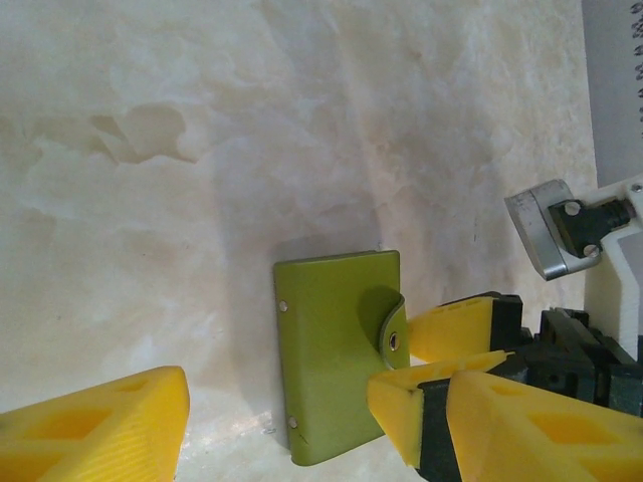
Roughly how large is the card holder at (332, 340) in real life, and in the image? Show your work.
True size ≈ 10.7 cm
Edges: (335, 255), (353, 448)
Apparent size = √((353 - 335)² + (448 - 255)²) = 194 px
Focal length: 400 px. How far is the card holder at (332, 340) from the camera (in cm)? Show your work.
Depth = focal length × true size / apparent size = 400 × 10.7 / 194 = 22.1 cm
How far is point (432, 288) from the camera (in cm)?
29.6
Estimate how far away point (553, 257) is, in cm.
16.4
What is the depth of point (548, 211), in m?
0.164
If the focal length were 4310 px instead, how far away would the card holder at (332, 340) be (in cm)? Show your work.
Depth = focal length × true size / apparent size = 4310 × 10.7 / 194 = 237.7 cm
